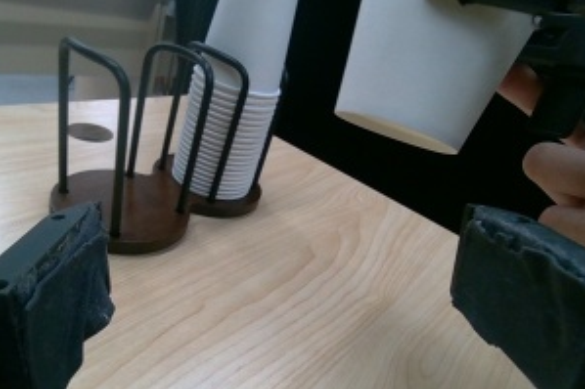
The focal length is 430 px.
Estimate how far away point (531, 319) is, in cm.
7.6
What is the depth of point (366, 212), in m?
0.47
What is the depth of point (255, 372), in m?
0.24
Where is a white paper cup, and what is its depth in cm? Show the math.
Pixel: (435, 47)
Edge pixels: (351, 46), (496, 87)
Apparent size = √((496 − 351)² + (87 − 46)²) = 151 px
Real size ≈ 5.6 cm
Depth = focal length × real size ÷ apparent size = 430 × 5.6 ÷ 151 = 15.9 cm
